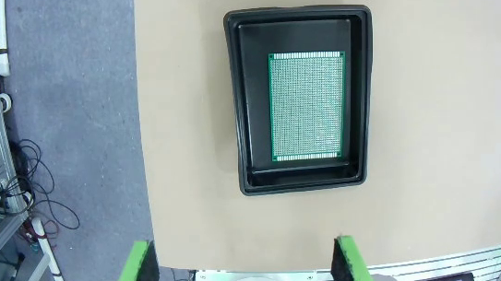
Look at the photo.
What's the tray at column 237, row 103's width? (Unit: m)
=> Just about 0.134 metres.
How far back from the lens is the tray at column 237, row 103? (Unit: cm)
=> Around 31.2 centimetres.
